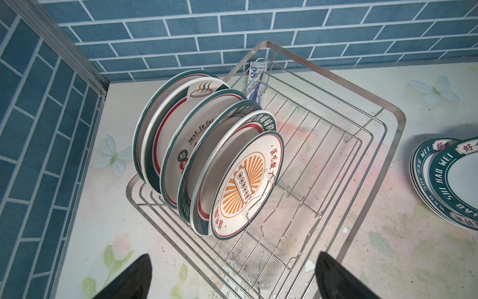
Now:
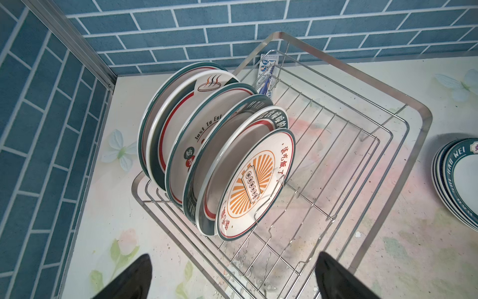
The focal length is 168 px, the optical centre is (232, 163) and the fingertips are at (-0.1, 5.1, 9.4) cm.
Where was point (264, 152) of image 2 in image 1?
[254, 153]
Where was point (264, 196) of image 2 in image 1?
[256, 196]
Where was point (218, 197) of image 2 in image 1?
[211, 197]
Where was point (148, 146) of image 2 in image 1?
[143, 149]
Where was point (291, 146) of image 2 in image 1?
[280, 148]
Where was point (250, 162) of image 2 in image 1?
[241, 163]
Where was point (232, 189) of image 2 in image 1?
[224, 189]
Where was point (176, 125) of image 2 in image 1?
[170, 129]
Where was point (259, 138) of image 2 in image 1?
[249, 140]
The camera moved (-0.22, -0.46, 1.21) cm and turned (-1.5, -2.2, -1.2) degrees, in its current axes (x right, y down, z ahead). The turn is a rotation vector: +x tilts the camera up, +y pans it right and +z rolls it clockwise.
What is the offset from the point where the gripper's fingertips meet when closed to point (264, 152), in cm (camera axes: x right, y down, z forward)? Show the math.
Same point in image 1: (254, 153)
Lens distortion: small
Without the rotation = (254, 153) rotated by (1.5, 2.2, 1.2) degrees = (261, 149)
Shift in x = 261 − 264 = -3 px, too small to triangulate
Depth ≈ 24.3 cm
Right of the camera = (x − centre x) × depth ÷ focal length = (264 − 232) × 24.3 ÷ 168 = 4.6 cm
Down from the camera = (y − centre y) × depth ÷ focal length = (152 − 163) × 24.3 ÷ 168 = -1.6 cm
Offset = (right, down, depth) − fingertips = (4.6, -1.6, 24.3) − (-0.1, 5.1, 9.4) = (4.7, -6.7, 14.9) cm
Would closing now pinch that exact spot? no
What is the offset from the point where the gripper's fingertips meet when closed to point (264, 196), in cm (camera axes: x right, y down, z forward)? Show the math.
Same point in image 1: (256, 196)
Lens distortion: small
Without the rotation = (256, 196) rotated by (1.5, 2.2, 1.2) degrees = (262, 192)
Shift in y = 192 − 196 = -4 px, too small to triangulate
Depth ≈ 29.5 cm
Right of the camera ≈ 5.7 cm
Down from the camera ≈ 5.5 cm
Offset = (right, down, depth) − fingertips = (5.7, 5.5, 29.5) − (-0.1, 5.1, 9.4) = (5.8, 0.4, 20.1) cm
Would closing now pinch that exact spot? no
